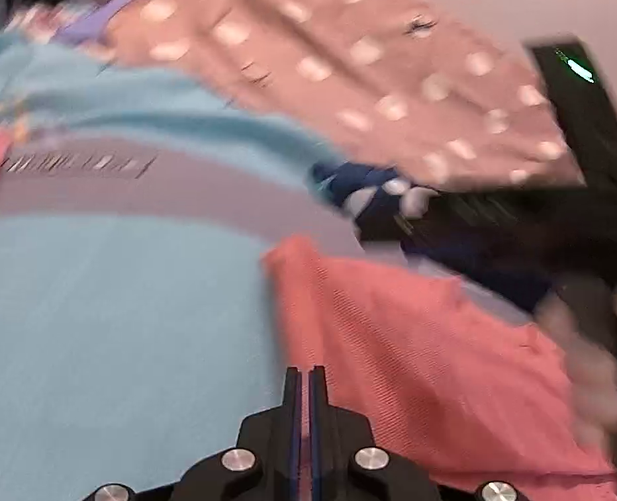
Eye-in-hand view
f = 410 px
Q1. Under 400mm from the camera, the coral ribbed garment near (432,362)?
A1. yes

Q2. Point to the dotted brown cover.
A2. (312,43)

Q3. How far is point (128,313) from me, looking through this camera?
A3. Depth: 194mm.

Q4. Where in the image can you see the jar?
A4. I can't spot any jar.

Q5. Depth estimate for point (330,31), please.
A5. It's roughly 893mm from the lens.

